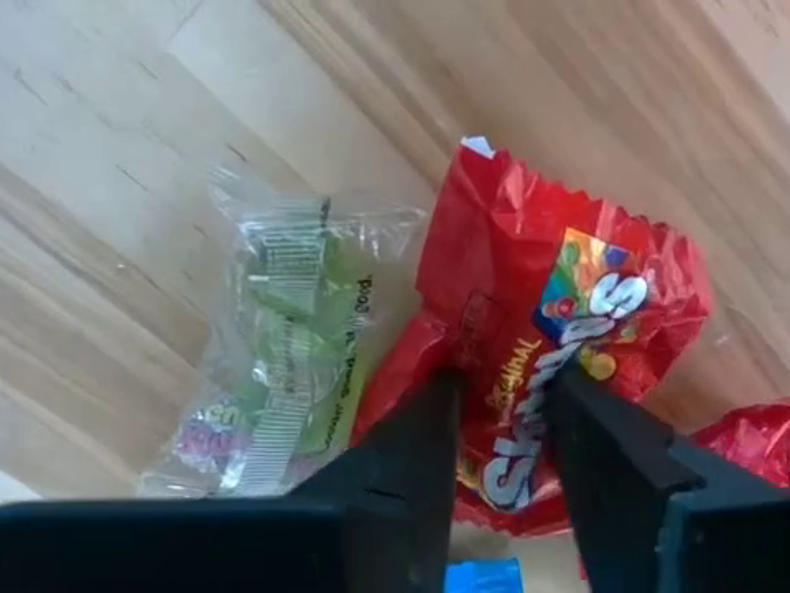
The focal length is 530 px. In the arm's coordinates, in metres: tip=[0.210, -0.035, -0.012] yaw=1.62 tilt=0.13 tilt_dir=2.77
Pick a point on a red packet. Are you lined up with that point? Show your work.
Red packet: pixel (557, 356)
Going straight down, the gripper lands at: (512, 387)
Gap right in the picture ≈ 0.006 m
Gap up in the picture ≈ 0.012 m
Picture right, in the arm's axes = (cos(yaw), sin(yaw)) = (cos(1.62), sin(1.62)) = (-0.049, 0.999)
Picture up, in the arm's axes = (-sin(yaw), cos(yaw)) = (-0.999, -0.049)
Move = gap right × picture right + gap up × picture up = 0.006 × (-0.049, 0.999) + 0.012 × (-0.999, -0.049) = (-0.012, 0.005) m
Goal = tip + move = (0.210, -0.035) + (-0.012, 0.005) = (0.198, -0.030) m
Distance to move = √((-0.012)² + 0.005²) = 0.013 m
Lined up (within 0.02 m)? 0.013 < 0.02, so yes
